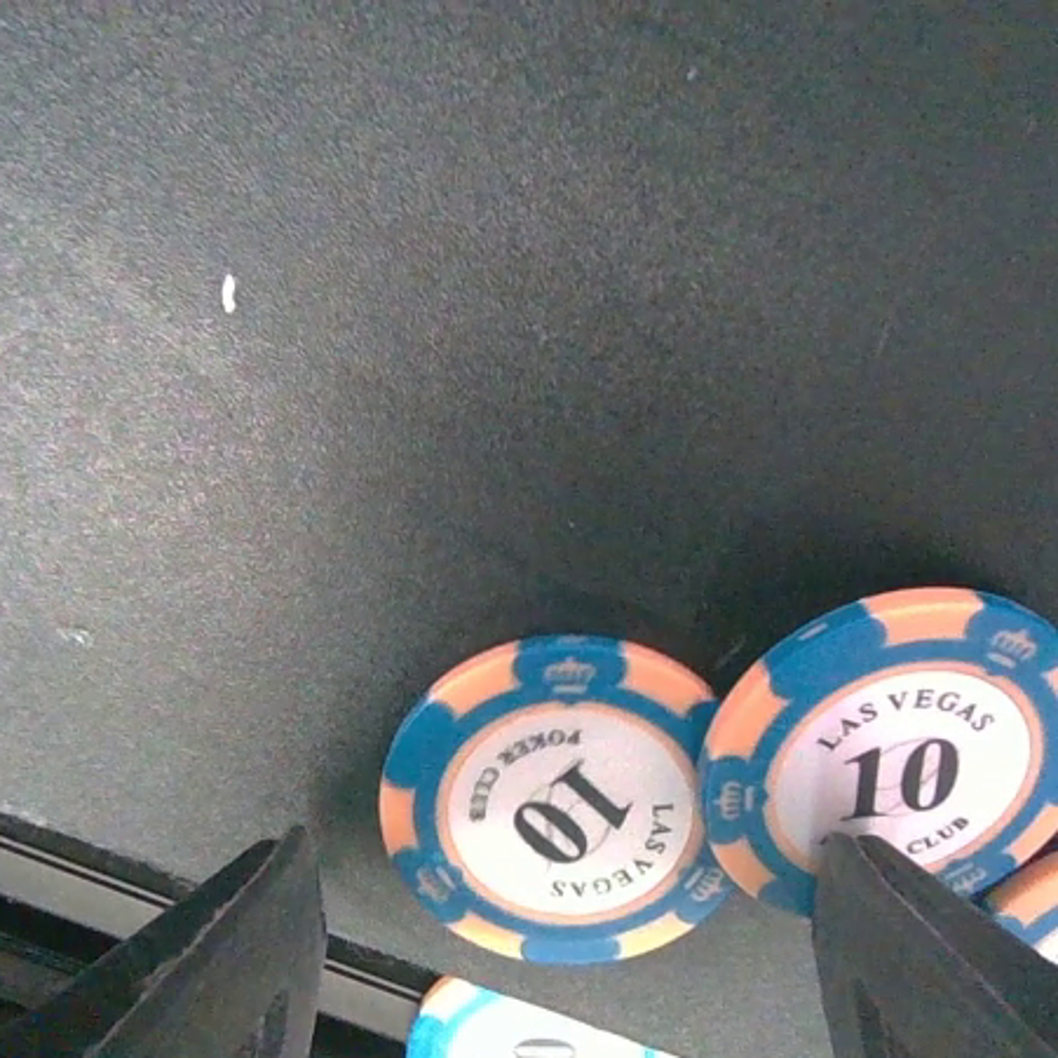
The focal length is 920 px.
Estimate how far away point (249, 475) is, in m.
0.088
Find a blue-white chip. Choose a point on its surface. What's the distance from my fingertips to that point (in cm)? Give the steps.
Where the fingertips would meet: pixel (568, 885), depth ≈ 9.6 cm
Blue-white chip: pixel (538, 791), depth ≈ 9.6 cm
Ahead = object depth - fingertip depth = 9.6 - 9.6 = 0.0 cm
Right of the fingertips ≈ -0.3 cm
Down from the fingertips ≈ -1.0 cm
Total distance = √(ahead² + right² + down²) = √(0.0² + (-0.3)² + (-1.0)²) = 1.0 cm
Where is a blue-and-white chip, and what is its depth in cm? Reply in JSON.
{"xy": [923, 721], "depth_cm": 8.9}
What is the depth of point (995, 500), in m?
0.086
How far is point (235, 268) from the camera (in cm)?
8.1
